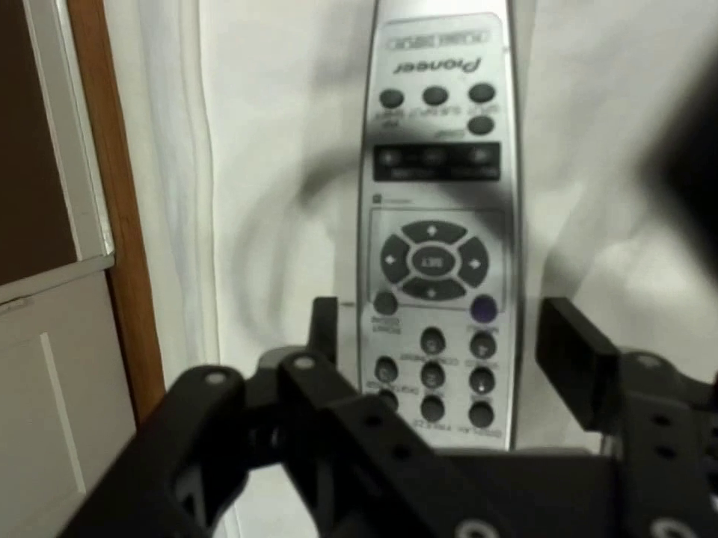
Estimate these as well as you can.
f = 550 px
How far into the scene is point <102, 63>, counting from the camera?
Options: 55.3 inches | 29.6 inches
55.3 inches
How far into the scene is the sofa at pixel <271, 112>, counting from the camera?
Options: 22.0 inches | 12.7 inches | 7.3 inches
7.3 inches
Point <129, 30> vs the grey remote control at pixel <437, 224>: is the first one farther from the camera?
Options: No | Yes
Yes
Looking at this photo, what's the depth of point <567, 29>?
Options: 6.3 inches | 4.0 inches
6.3 inches
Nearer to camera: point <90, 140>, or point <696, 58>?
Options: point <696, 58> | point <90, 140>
point <696, 58>
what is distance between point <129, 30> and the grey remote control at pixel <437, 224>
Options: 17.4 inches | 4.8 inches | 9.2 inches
9.2 inches
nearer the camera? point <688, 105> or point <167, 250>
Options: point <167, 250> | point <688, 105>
point <688, 105>
